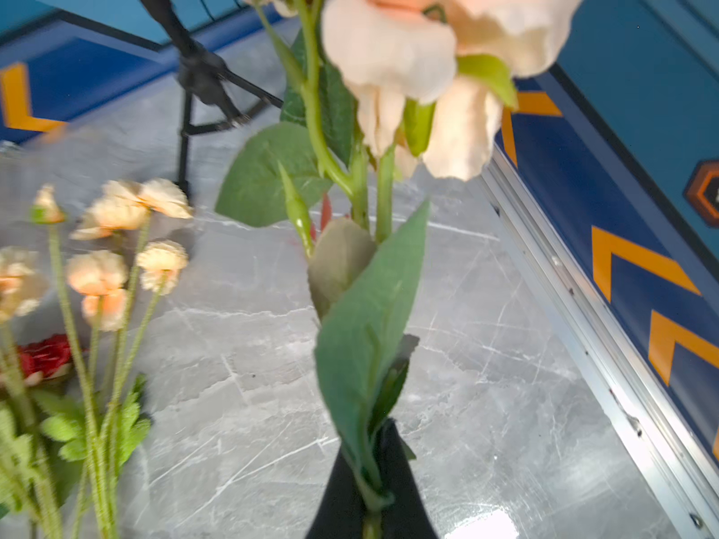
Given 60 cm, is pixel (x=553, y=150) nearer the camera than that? yes
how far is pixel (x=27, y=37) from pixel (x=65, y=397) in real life 34.9 cm
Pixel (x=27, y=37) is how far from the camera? 32.7 cm
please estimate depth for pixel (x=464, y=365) 26.3 cm
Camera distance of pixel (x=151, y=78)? 40.6 cm
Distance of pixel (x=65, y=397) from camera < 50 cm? yes
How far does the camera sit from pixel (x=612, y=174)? 22.1 cm
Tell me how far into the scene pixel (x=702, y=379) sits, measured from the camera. 22.6 cm
